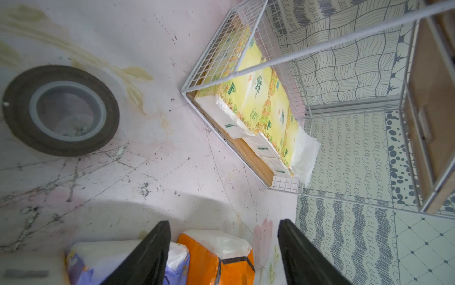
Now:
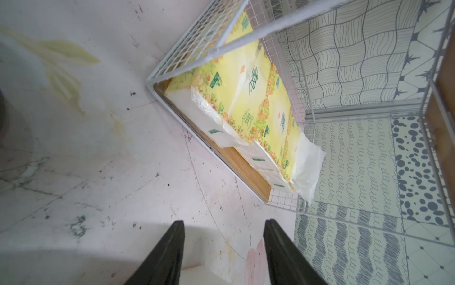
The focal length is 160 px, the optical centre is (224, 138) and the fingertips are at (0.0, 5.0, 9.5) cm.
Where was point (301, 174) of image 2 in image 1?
[299, 161]
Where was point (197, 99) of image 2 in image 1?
[219, 102]
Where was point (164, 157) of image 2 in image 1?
[192, 146]
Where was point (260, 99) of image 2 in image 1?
[264, 100]
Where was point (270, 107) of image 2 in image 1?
[271, 106]
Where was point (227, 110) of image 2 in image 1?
[239, 109]
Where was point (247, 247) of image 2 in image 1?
[254, 223]
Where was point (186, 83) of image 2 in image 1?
[211, 92]
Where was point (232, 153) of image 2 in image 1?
[241, 143]
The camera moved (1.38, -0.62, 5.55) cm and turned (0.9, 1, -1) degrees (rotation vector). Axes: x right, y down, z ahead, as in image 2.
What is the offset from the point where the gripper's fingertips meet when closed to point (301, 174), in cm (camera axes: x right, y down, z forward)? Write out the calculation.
Match in image 1: (299, 161)
Lens distortion: small
With the camera's turn undone = (299, 161) rotated by (-0.9, -1, 1) degrees = (295, 165)
Disparity in y = 165 - 174 = -9 px, too small to triangulate
Estimated depth ≈ 31.0 cm
Right of the camera ≈ 15.0 cm
Down from the camera ≈ 6.4 cm
From the fingertips = (right, down, depth) - fingertips = (15.0, 6.4, 31.0) - (0.0, 5.0, 9.5) = (15.0, 1.4, 21.5) cm
Between the fingers? no
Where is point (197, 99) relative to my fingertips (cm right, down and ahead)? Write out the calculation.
Match in image 1: (219, 102)
Lens distortion: small
With the camera's turn undone = (219, 102) rotated by (-0.9, -1, 1) degrees = (217, 105)
Disparity in x = 217 - 197 = 20 px
Pixels from centre = 217 - 224 = -7 px
Depth = (focal length × move right - pixels from centre × move ahead) / disparity = (160 × 1.38 - (-7) × 5.55) / 20 = (220.8 - (-38.85)) / 20 = 259.65 / 20 = 13.0 cm
Right of the camera ≈ -2.2 cm
Down from the camera ≈ -3.0 cm
From the fingertips = (right, down, depth) - fingertips = (-2.2, -3.0, 13.0) - (0.0, 5.0, 9.5) = (-2.2, -8.0, 3.5) cm
Between the fingers? no
